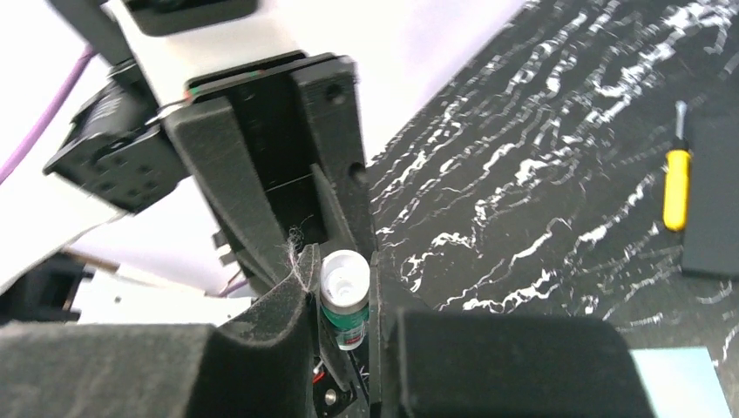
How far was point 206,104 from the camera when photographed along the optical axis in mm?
131

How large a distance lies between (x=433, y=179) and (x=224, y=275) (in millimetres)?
513

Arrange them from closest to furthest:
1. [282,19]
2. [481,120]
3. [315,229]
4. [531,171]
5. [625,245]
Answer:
[282,19] → [315,229] → [625,245] → [531,171] → [481,120]

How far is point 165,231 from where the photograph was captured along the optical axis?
707 millimetres

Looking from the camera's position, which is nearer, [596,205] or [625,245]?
[625,245]

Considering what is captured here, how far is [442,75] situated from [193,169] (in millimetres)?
637

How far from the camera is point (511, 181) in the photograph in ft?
1.671

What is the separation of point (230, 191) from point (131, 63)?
0.386ft

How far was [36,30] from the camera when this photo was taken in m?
0.468

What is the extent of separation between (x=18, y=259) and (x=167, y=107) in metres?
0.248

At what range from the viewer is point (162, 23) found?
126mm

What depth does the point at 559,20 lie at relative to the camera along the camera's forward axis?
0.578 m

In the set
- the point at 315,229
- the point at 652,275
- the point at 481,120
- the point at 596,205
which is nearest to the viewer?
the point at 315,229

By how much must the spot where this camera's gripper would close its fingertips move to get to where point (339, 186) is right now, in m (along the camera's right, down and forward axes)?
(-0.005, -0.028, 0.006)

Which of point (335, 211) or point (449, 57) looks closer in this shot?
point (335, 211)

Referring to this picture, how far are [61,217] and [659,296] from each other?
1.645ft

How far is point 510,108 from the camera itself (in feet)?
1.852

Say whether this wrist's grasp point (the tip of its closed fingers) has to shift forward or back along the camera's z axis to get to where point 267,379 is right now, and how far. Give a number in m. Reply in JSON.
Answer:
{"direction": "back", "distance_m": 0.098}

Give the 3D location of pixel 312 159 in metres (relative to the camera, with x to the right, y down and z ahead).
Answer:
(-0.025, -0.023, 0.165)

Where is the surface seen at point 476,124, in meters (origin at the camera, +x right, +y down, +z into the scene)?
(0.167, -0.138, 0.594)

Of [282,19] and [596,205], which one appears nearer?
[282,19]

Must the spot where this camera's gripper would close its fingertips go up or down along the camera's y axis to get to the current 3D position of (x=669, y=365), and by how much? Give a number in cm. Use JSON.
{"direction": "down", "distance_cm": 11.7}

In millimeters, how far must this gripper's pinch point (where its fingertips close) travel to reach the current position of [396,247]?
442

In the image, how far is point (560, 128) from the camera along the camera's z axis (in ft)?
1.633

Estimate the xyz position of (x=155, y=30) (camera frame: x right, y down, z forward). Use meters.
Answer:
(-0.073, -0.062, 0.127)

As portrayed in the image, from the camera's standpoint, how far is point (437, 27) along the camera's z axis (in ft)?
2.166

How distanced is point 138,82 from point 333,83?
5.33 inches
